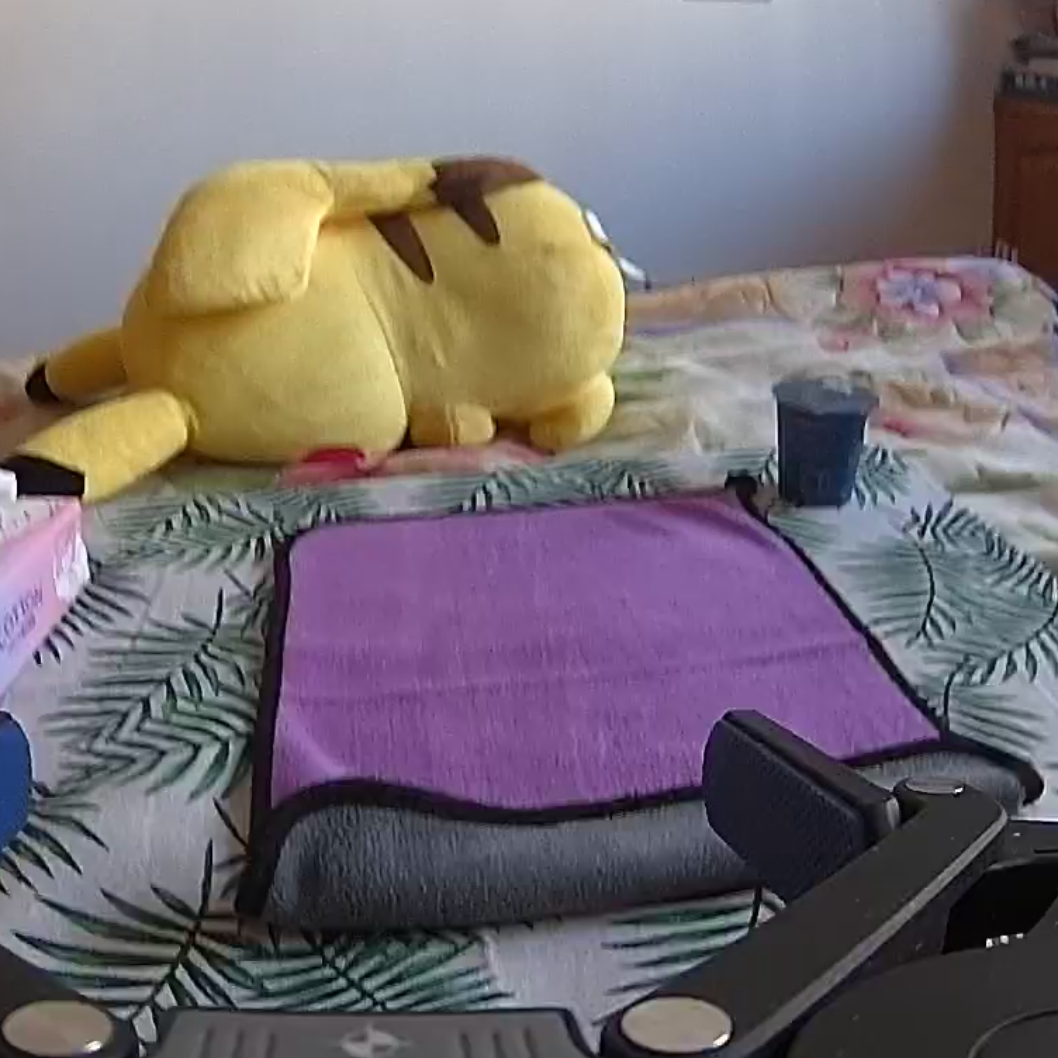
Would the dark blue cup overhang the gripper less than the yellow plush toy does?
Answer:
yes
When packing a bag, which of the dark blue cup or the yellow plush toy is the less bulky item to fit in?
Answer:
the dark blue cup
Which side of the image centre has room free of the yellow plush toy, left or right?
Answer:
right
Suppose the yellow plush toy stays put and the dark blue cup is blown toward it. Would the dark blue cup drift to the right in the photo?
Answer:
no
